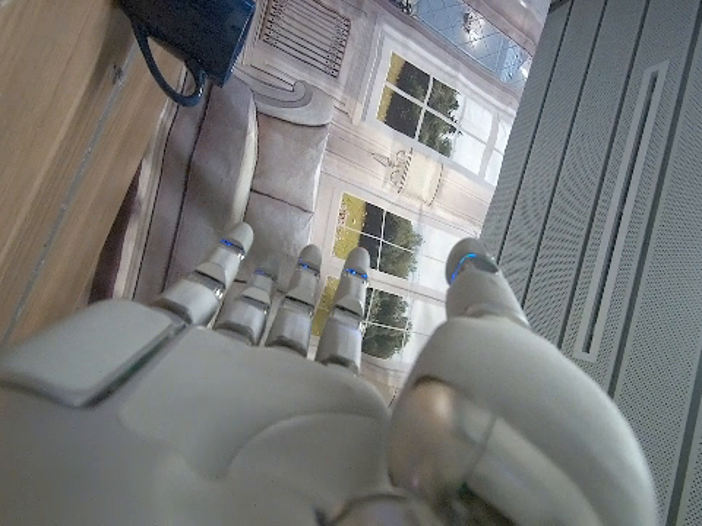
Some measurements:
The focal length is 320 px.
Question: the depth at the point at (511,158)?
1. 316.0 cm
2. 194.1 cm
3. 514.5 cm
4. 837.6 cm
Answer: 2

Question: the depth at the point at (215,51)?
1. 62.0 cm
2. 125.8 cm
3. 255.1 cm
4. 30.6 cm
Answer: 4

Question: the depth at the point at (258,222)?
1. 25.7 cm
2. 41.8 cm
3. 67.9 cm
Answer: 3

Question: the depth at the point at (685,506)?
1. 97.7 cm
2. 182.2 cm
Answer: 1

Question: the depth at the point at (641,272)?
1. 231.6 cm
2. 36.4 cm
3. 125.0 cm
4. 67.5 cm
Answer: 3

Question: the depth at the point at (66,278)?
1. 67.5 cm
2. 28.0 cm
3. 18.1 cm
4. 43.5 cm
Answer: 4

